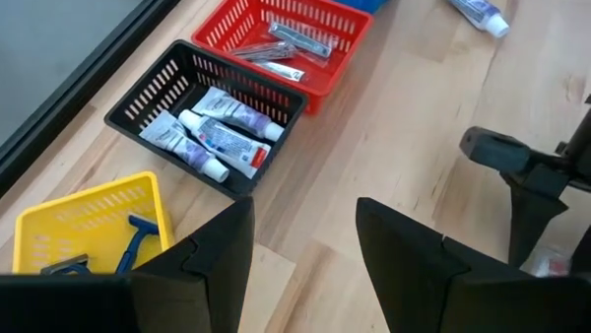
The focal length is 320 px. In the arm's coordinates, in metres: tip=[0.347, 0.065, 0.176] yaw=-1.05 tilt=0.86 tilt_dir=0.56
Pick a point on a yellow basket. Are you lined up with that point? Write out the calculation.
Yellow basket: pixel (84, 226)
Going straight down, the gripper lands at: (301, 287)
Gap right in the image ≈ -0.189 m
Gap up in the image ≈ 0.048 m
Image right, in the arm's axes = (cos(yaw), sin(yaw)) = (cos(-1.05), sin(-1.05)) = (0.498, -0.867)
Image up, in the arm's axes = (-sin(yaw), cos(yaw)) = (0.867, 0.498)
Move = gap right · image right + gap up · image up = -0.189 · (0.498, -0.867) + 0.048 · (0.867, 0.498) = (-0.053, 0.188) m
Target = tip + move = (0.347, 0.065) + (-0.053, 0.188) = (0.294, 0.253) m
Distance to move = √((-0.053)² + 0.188²) = 0.195 m
Lined up (within 0.02 m)? 0.195 ≥ 0.02, so no
